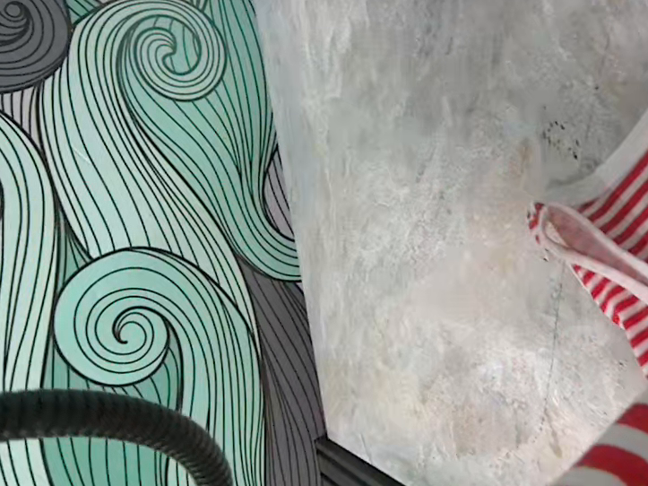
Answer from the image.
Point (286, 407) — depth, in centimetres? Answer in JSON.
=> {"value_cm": 81.9}
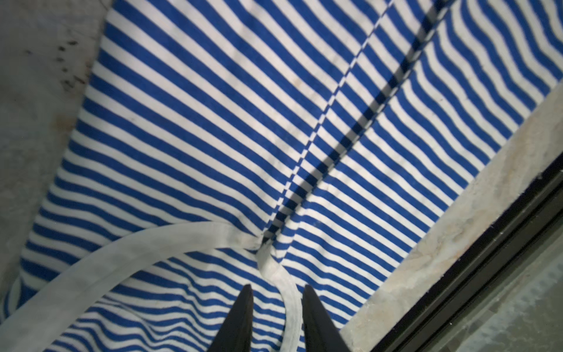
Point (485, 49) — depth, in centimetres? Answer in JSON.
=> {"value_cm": 10.8}
